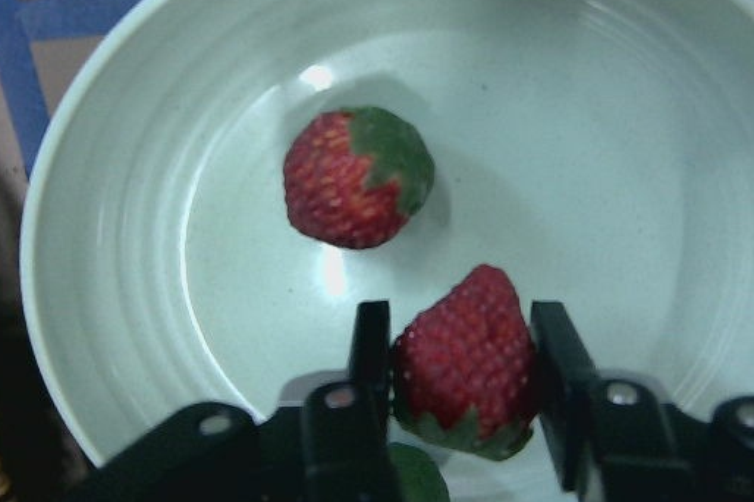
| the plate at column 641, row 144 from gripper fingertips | 0.063 metres. |
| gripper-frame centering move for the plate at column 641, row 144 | Right: 0.042 metres / up: 0.044 metres. |
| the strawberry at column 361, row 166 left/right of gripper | Left. |
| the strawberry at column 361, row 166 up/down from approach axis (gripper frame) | Up: 0.043 metres. |
